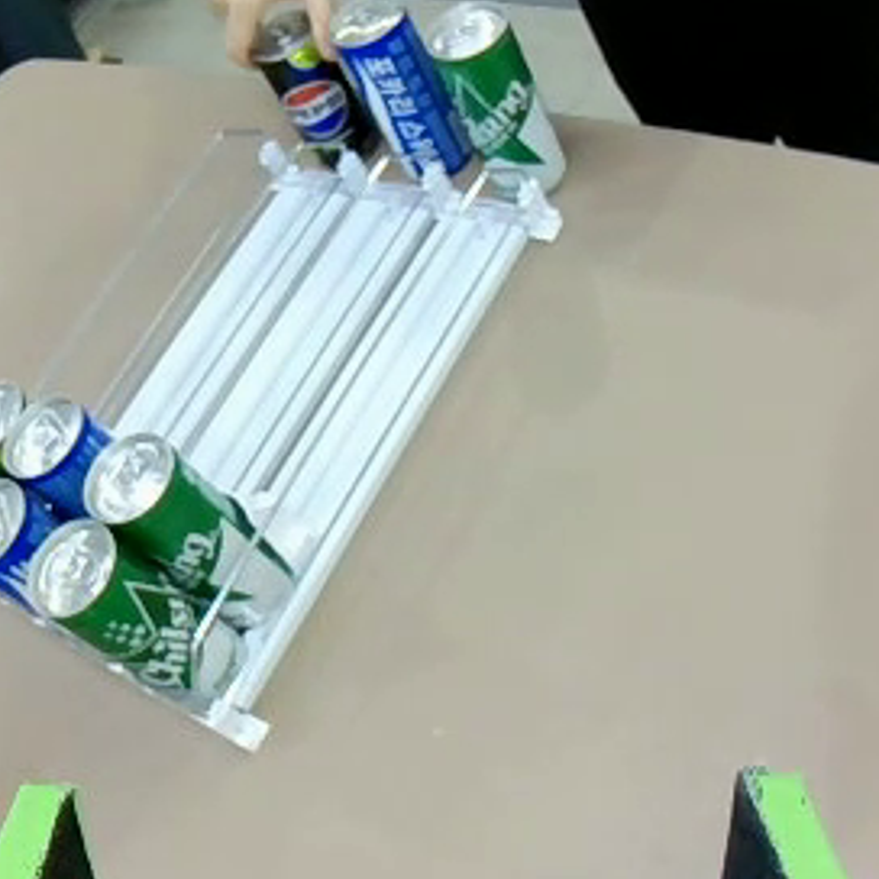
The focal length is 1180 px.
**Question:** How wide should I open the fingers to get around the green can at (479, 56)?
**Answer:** Around 4.8 cm.

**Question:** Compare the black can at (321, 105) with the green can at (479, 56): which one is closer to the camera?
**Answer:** The green can.

